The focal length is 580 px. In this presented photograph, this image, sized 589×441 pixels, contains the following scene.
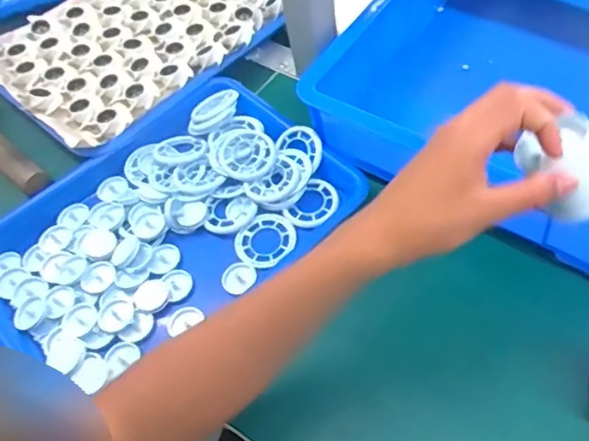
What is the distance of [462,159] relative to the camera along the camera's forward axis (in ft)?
1.109

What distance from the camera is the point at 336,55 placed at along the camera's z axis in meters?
0.568

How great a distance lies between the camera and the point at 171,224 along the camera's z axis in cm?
58.4

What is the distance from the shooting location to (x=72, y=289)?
566mm

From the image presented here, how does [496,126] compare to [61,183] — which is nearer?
[496,126]

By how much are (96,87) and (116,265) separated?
0.231 m

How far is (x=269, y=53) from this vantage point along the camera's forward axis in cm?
71.5

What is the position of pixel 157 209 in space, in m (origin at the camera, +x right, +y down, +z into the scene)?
(-0.134, -0.012, 0.591)

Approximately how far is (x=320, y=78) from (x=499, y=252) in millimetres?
241

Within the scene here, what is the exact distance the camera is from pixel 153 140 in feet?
2.115

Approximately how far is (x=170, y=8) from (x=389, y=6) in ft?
0.968

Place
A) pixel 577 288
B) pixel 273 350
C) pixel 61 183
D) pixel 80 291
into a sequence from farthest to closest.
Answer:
1. pixel 61 183
2. pixel 80 291
3. pixel 577 288
4. pixel 273 350

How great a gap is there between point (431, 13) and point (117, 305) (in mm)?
504

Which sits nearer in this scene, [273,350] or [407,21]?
[273,350]

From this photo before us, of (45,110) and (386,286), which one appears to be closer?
(386,286)

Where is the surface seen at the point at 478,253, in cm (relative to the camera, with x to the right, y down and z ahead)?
(17.5, 3.1, 53.2)

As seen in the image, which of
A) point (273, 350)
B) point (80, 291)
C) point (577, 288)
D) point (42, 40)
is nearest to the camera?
point (273, 350)

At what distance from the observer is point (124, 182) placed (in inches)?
24.89

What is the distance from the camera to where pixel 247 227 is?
574mm

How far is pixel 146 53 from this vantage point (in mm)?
702

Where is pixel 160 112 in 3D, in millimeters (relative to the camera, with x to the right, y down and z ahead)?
(-146, -122, 655)

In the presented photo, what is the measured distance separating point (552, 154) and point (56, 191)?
0.488 m

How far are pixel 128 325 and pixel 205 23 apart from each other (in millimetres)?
386
